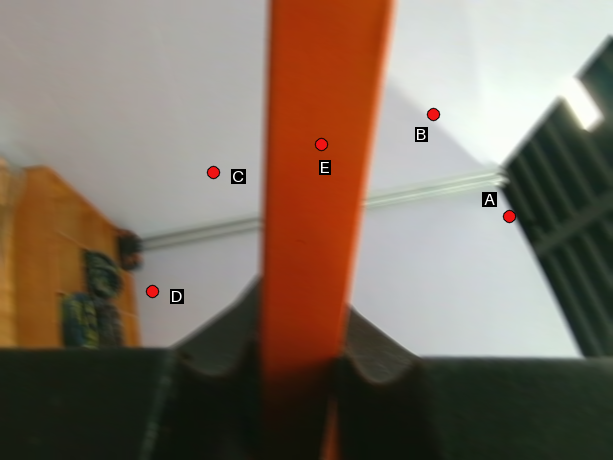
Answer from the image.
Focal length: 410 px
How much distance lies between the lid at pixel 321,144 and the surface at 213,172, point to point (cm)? Approx. 67.7 centimeters
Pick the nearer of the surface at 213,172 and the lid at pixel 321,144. The lid at pixel 321,144
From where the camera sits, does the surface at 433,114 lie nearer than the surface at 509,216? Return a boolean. True
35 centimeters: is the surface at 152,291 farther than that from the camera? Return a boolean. True
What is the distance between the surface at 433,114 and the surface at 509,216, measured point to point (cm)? Approx. 37.0 centimeters
